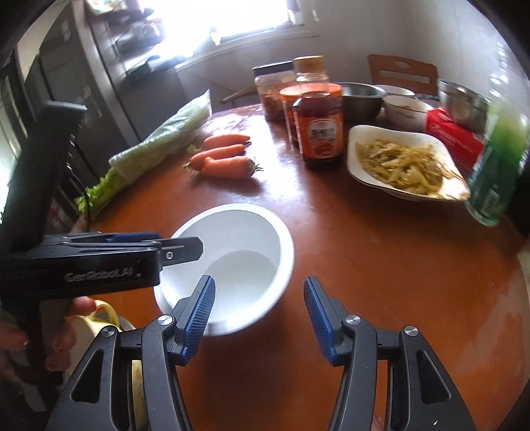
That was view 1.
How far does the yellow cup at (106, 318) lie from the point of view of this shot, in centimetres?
13 centimetres
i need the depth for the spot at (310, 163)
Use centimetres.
27 centimetres
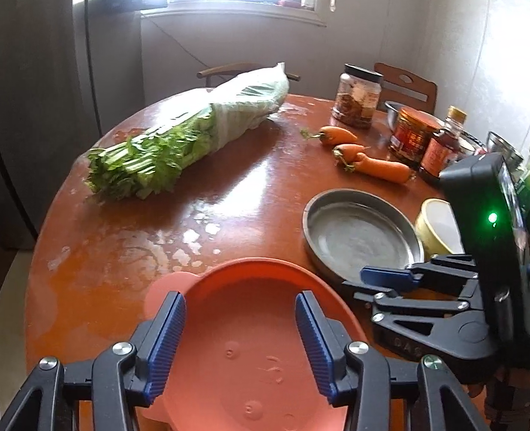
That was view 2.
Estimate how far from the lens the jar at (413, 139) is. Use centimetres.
44 centimetres
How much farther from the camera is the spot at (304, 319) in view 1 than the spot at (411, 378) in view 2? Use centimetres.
8 centimetres
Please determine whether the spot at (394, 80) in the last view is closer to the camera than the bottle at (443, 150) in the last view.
no
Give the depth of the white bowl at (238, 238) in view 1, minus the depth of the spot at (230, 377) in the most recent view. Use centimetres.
4 centimetres
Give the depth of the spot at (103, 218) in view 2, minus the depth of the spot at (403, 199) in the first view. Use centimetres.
5 centimetres
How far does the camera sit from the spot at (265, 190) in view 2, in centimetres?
32 centimetres
